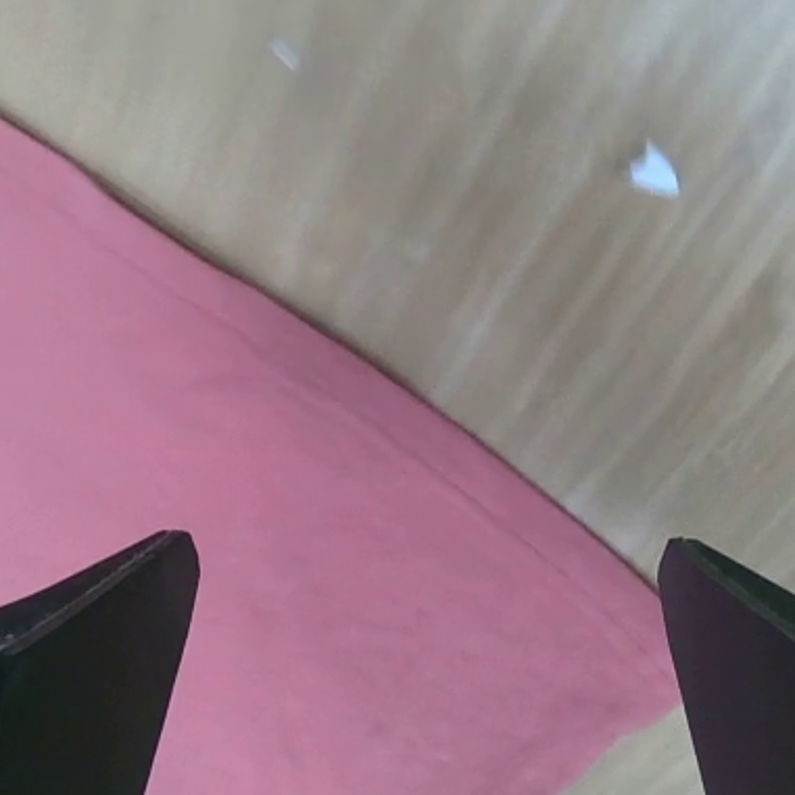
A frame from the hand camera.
If only the left half of the picture were kept, would the part of the pink cloth at pixel 19,387 be cropped out?
No.
Pulling the pink cloth at pixel 19,387 toward the side edge of the photo it's farthest from: left or right?
Right.
